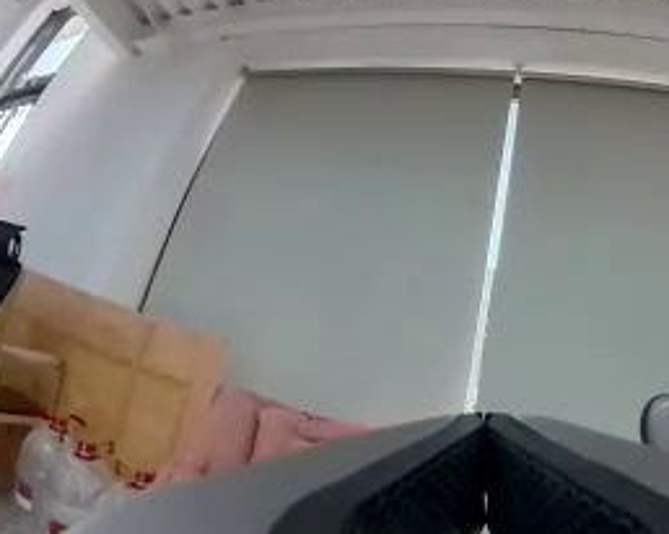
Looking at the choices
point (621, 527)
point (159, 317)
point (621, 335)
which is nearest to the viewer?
point (621, 527)

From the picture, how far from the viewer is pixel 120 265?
6.642 ft

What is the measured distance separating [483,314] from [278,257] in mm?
934

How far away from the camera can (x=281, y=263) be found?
1806 mm

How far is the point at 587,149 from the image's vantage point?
4.478 ft

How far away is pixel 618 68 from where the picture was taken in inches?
51.93

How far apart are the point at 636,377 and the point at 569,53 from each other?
4.863ft

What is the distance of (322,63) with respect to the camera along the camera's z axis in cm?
209.8

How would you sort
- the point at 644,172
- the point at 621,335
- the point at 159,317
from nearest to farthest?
1. the point at 621,335
2. the point at 644,172
3. the point at 159,317

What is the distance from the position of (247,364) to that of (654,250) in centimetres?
171.0

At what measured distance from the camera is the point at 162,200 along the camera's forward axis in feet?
7.07

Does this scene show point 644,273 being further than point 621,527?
Yes

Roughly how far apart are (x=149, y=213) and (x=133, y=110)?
827mm

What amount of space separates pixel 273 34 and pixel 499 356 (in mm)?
2135

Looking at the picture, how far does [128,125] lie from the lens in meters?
2.38

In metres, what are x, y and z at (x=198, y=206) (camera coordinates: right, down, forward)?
(-0.732, -0.310, 2.158)

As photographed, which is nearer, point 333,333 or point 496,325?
point 496,325

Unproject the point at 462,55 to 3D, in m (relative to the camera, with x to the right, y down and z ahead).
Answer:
(0.576, -1.050, 1.687)

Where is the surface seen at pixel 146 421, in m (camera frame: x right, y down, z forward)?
(-0.739, 0.582, 1.515)

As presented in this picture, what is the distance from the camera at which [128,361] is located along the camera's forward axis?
1.64 metres

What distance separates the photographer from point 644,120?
1.28 meters

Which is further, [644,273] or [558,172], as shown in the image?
[558,172]

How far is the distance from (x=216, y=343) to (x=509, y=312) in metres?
1.07
